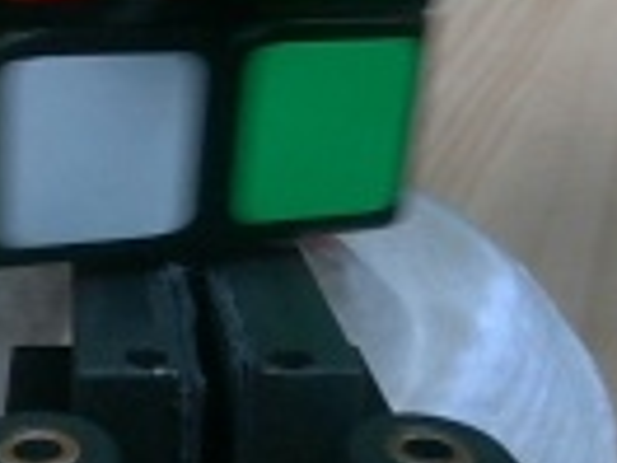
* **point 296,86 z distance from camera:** 6.7 cm
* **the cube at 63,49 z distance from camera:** 5.8 cm
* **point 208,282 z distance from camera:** 10.6 cm
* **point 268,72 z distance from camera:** 6.6 cm
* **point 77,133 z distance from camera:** 6.1 cm
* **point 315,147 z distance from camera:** 7.0 cm
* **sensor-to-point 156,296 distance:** 10.2 cm
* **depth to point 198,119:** 6.5 cm
